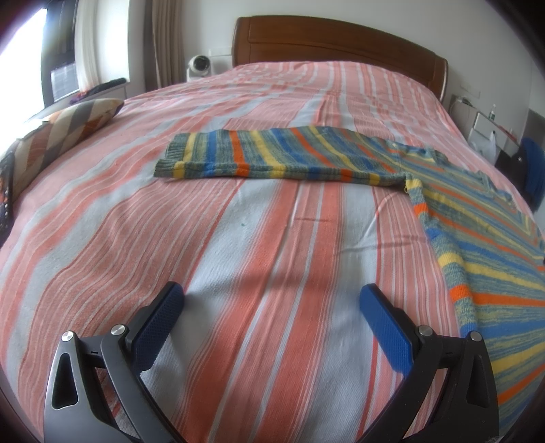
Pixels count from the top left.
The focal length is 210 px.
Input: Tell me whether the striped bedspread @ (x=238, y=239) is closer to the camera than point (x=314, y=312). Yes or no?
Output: no
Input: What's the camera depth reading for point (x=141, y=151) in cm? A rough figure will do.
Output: about 20 centimeters
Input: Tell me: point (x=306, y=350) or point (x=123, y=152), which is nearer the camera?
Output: point (x=306, y=350)
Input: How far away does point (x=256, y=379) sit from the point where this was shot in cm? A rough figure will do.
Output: about 7 centimeters
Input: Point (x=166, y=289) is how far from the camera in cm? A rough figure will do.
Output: about 8 centimeters
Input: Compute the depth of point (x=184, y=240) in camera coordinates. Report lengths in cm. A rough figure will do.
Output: about 11 centimeters
